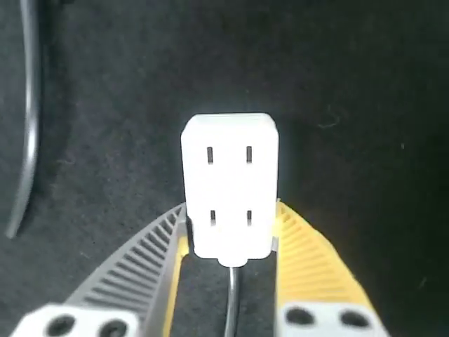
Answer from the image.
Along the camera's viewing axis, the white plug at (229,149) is 96 mm out.
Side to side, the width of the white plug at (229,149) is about 29 mm.
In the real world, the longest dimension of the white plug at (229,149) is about 53 mm.
